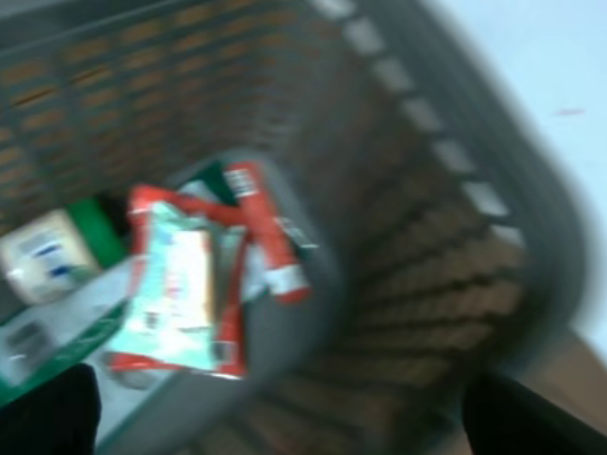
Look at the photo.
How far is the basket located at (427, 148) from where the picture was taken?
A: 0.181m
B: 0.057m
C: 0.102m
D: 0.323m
D

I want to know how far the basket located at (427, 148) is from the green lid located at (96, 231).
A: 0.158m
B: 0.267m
B

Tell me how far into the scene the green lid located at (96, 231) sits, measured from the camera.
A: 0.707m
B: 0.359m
B

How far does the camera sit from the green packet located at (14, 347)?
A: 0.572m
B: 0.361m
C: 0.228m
B

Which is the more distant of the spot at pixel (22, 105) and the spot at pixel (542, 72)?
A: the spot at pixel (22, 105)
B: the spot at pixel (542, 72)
B

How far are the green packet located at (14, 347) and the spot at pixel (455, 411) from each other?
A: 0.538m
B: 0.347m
B

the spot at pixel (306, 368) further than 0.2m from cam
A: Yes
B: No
A

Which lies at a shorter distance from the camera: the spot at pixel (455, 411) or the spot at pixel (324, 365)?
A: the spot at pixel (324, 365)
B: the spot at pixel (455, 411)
B

